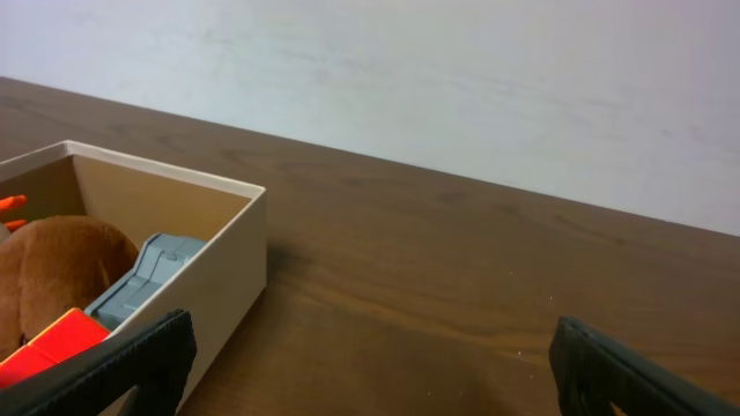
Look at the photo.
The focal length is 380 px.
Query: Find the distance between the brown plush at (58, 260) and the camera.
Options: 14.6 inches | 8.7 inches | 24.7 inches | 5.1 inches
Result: 8.7 inches
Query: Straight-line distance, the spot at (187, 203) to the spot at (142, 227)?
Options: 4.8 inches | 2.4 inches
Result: 2.4 inches
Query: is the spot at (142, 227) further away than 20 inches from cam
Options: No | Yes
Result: No
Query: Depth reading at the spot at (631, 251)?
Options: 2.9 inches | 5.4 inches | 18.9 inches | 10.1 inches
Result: 18.9 inches
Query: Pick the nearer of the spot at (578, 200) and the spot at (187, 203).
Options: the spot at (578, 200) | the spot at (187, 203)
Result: the spot at (187, 203)
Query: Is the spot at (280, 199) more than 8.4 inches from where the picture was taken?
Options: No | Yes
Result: Yes
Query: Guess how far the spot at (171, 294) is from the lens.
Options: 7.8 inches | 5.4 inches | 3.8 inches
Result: 7.8 inches
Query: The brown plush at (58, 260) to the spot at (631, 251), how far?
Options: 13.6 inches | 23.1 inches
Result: 23.1 inches
